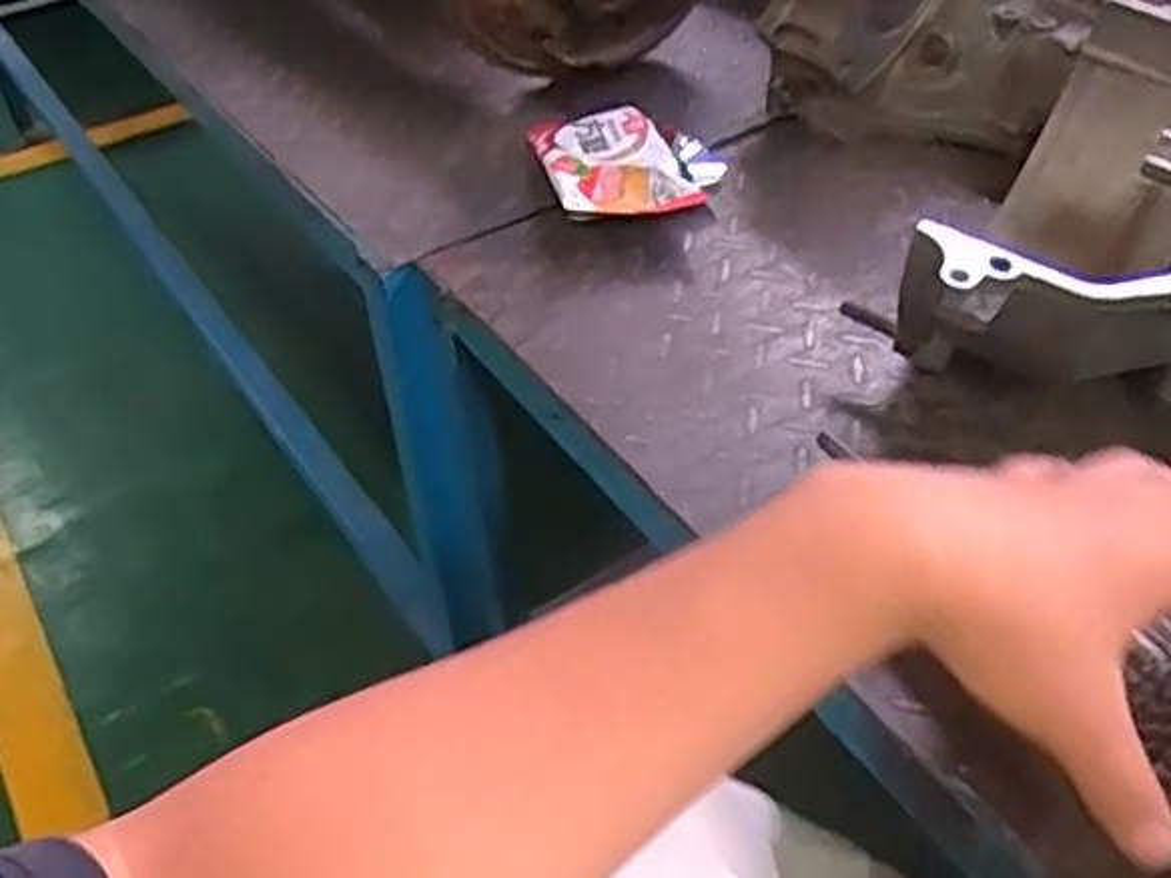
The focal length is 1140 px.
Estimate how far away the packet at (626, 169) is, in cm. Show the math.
Edges: (558, 202), (726, 164)
Real size ≈ 11.8 cm
Size in pixels = √((726 − 558)² + (202 − 164)²) = 172 px
Depth = focal length × real size / size in pixels = 1140 × 11.8 / 172 = 78.2 cm
